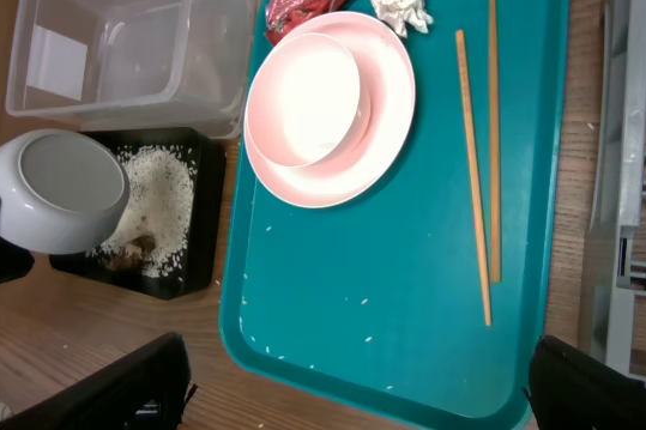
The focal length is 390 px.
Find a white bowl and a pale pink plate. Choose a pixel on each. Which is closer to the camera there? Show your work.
White bowl: pixel (55, 176), depth ≈ 32.7 cm
Pale pink plate: pixel (314, 186), depth ≈ 37.0 cm
Comparison: 32.7 < 37.0
Closer: white bowl
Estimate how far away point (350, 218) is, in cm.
36.1
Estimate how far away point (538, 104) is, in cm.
29.5
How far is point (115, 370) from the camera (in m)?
0.072
